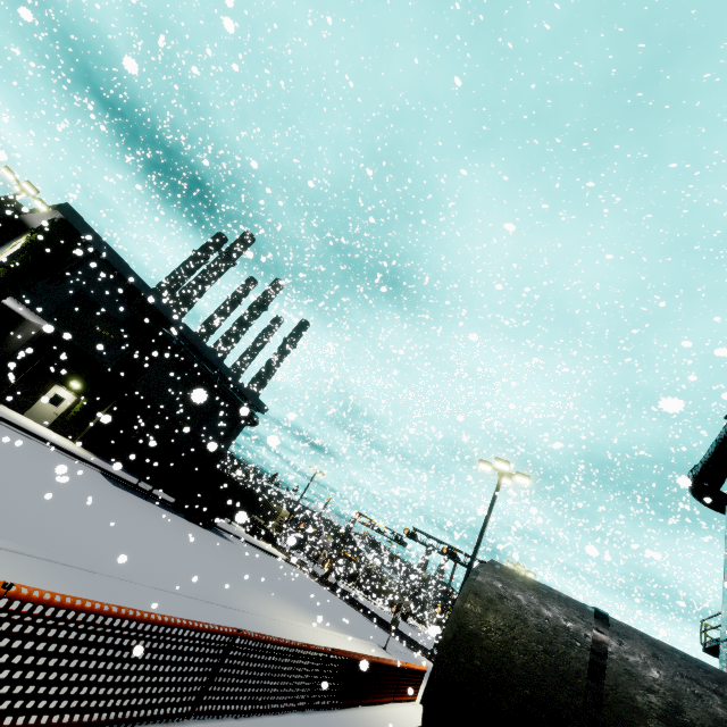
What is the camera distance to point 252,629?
1001 cm

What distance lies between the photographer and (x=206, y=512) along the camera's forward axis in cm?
2573

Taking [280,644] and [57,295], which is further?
[57,295]

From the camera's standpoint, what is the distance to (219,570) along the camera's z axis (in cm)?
1591

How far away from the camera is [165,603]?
8.09 metres

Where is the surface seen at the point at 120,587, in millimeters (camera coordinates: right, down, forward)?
(-5012, 4636, 7512)

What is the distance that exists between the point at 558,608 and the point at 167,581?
11.0m

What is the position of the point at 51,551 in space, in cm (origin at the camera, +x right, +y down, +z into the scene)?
(-679, 409, 791)

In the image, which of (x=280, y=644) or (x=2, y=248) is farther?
(x=2, y=248)

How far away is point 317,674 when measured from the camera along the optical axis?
24.3 feet

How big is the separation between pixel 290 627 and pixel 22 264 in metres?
23.3

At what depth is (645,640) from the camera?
3.53m

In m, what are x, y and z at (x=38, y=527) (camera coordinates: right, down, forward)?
(-7.75, 3.91, 8.66)

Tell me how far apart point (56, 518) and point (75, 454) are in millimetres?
12933

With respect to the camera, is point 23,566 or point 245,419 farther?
point 245,419

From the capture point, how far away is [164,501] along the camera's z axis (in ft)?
82.4

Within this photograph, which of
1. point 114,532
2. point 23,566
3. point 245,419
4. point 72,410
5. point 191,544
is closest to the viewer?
point 23,566

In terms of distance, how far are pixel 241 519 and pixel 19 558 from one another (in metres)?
5.63

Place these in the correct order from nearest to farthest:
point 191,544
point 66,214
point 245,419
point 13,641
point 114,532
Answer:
point 13,641
point 114,532
point 191,544
point 66,214
point 245,419

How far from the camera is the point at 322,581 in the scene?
38344mm

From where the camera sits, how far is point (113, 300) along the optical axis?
24609 millimetres

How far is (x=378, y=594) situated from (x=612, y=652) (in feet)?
264

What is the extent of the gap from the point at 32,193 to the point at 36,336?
8009 millimetres
